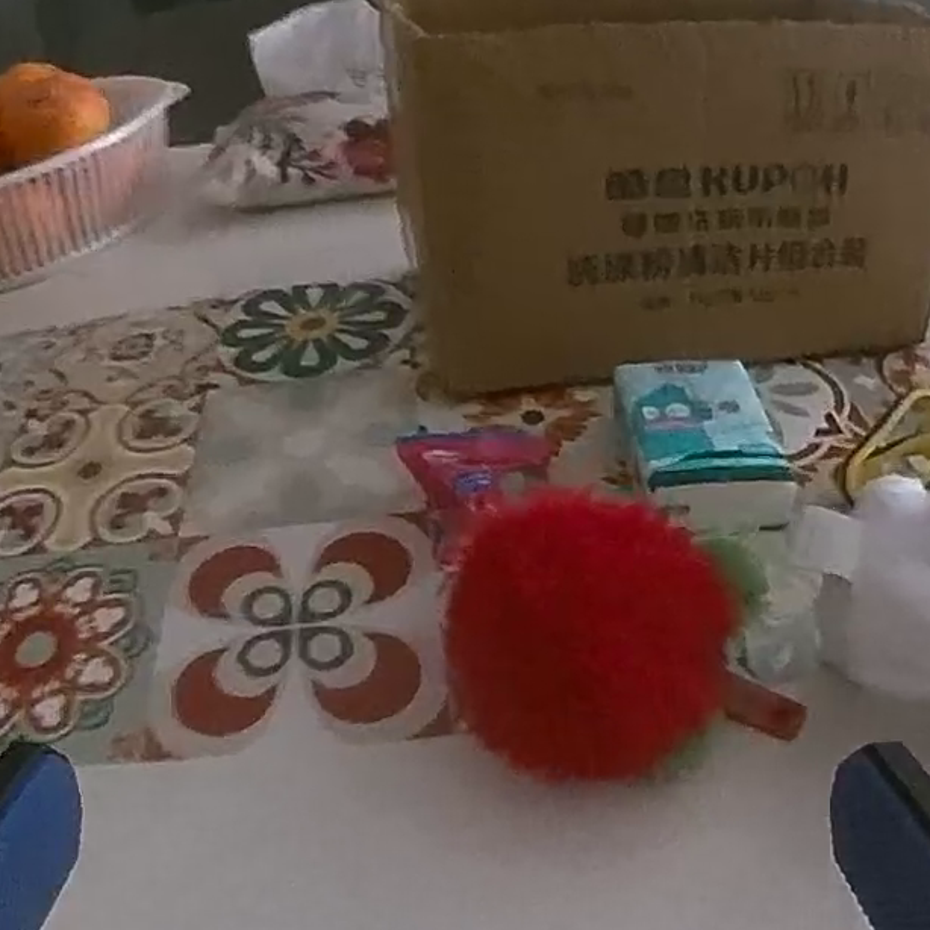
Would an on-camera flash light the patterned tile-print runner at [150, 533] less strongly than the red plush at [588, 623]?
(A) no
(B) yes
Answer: B
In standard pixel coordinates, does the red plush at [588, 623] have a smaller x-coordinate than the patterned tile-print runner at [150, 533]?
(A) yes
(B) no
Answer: B
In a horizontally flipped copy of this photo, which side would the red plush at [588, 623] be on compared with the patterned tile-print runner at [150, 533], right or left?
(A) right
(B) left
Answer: B
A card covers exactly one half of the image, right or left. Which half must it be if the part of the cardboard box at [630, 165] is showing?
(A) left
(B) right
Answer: A
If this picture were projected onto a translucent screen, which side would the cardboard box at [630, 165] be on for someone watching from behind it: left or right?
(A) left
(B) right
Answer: A
